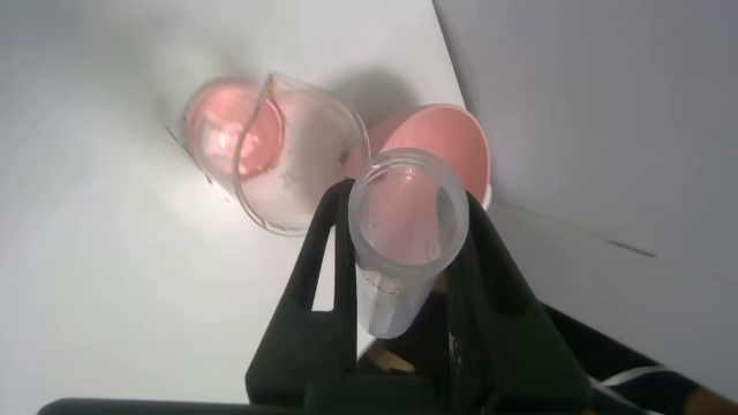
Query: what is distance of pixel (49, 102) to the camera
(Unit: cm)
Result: ~20.3 cm.
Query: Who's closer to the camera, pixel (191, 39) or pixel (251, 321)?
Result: Pixel (191, 39).
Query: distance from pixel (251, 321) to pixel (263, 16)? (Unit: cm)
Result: ~24.5 cm.
